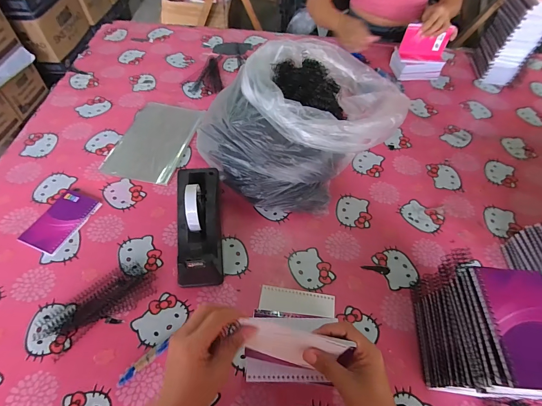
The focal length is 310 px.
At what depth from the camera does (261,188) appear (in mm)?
605

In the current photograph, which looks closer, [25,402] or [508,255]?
[25,402]

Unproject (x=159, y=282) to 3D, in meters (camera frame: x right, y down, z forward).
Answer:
(-0.203, 0.144, 0.557)

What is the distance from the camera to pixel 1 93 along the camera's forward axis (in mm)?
1835

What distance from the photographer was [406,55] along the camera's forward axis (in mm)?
940

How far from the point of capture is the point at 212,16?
7.221 ft

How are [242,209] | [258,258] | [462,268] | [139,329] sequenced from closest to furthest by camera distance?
[462,268], [139,329], [258,258], [242,209]

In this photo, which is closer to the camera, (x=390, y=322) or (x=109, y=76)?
(x=390, y=322)

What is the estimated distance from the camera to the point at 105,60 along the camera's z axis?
98.9cm

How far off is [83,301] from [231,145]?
1.243 ft

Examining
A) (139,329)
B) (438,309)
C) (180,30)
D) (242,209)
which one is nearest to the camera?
(438,309)

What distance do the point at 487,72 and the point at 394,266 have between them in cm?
77.8

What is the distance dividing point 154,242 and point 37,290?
0.676 ft

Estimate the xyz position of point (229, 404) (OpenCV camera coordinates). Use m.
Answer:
(-0.062, 0.299, 0.456)

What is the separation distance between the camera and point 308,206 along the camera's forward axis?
63.1cm

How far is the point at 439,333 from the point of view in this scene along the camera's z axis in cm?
45.5

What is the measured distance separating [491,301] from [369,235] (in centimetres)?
28.6

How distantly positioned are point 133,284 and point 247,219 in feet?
0.798

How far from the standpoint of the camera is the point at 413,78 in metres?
0.966

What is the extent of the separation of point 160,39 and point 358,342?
1.134 metres

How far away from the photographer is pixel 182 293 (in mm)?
546

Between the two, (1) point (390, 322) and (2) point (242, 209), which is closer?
(1) point (390, 322)

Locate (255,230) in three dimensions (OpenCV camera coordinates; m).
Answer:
(-0.031, 0.055, 0.627)
